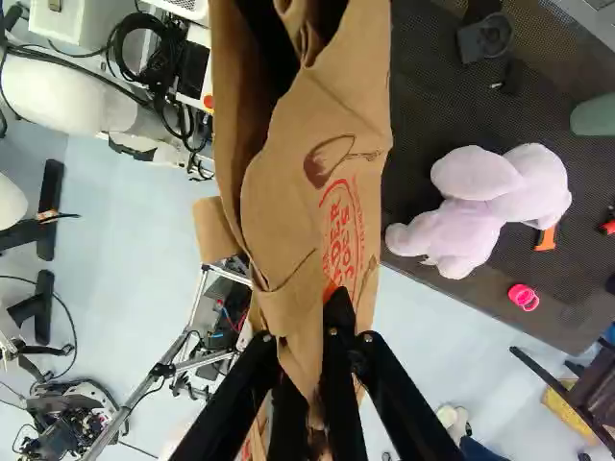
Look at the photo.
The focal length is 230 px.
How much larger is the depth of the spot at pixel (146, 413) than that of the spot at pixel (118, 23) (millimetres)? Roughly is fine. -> 1185
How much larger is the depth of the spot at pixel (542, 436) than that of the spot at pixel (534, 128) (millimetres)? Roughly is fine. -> 1268
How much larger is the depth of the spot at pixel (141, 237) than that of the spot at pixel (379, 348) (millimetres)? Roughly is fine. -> 1145
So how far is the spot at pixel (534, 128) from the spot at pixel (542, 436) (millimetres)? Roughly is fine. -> 2590
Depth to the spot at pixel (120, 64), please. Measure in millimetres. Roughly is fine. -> 538
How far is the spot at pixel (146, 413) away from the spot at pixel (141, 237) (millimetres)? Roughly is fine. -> 1397
